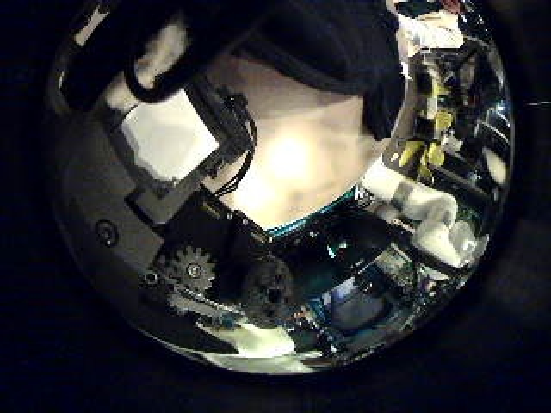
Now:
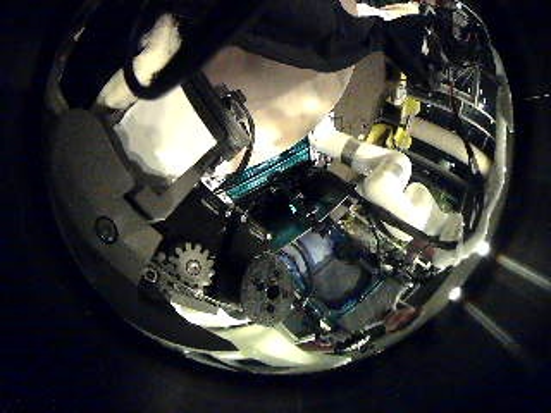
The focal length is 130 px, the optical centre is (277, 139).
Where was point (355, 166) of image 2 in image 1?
[407, 212]
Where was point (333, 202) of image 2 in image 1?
[376, 247]
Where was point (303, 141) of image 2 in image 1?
hidden
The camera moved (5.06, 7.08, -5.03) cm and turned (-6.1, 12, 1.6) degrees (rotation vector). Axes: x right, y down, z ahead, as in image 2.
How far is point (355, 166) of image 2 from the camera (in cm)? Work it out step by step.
In image 1: (407, 212)
Lens distortion: too large to triangulate
Estimated depth ≈ 33.5 cm
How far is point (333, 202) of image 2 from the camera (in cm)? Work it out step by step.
In image 1: (376, 247)
Lens distortion: too large to triangulate
Estimated depth ≈ 34.9 cm
